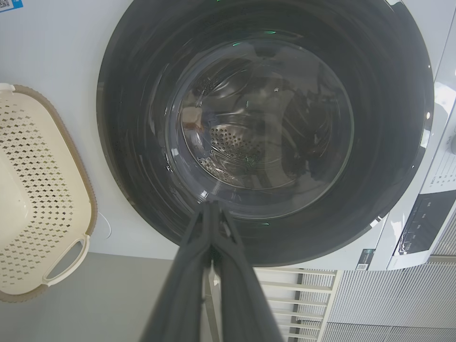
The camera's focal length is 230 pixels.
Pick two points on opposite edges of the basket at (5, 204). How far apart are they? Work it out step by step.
True span ≈ 28.8 cm
Edge pixels: (5, 83), (5, 300)
Span in the image = 300 − 83 = 217 px
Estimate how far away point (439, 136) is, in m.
0.316
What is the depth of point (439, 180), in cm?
34.8
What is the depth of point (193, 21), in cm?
28.2
